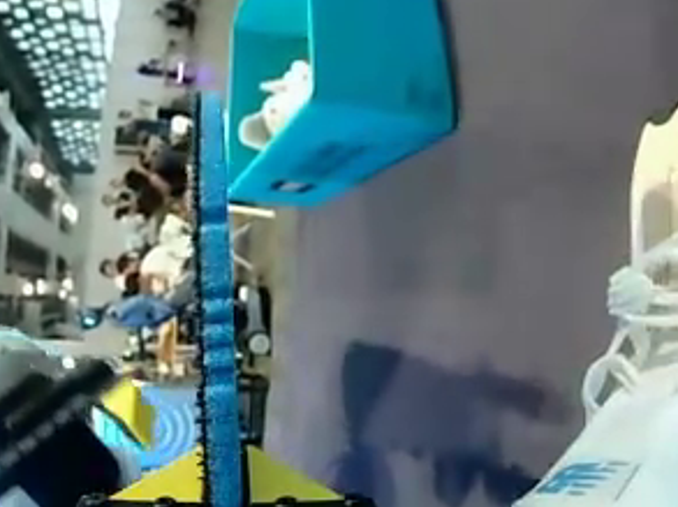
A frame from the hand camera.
> From where this photo was taken, how far away is the point at x=139, y=38?
A. 380.9 centimeters
B. 641.8 centimeters
B. 641.8 centimeters
> Camera distance of the point at x=422, y=295?
A. 46.4 centimeters
B. 11.0 centimeters
C. 22.6 centimeters
D. 95.5 centimeters
A. 46.4 centimeters
> Estimate how far from the lens the point at x=38, y=130 is.
A. 974.1 centimeters
B. 1397.3 centimeters
C. 2004.4 centimeters
D. 679.1 centimeters
D. 679.1 centimeters
> distance camera the point at x=577, y=265
A. 59.8 centimeters
B. 14.4 centimeters
C. 29.4 centimeters
C. 29.4 centimeters
> ok so the point at x=63, y=184 and the point at x=325, y=211, which one is further away from the camera in this shot
A. the point at x=325, y=211
B. the point at x=63, y=184
B. the point at x=63, y=184
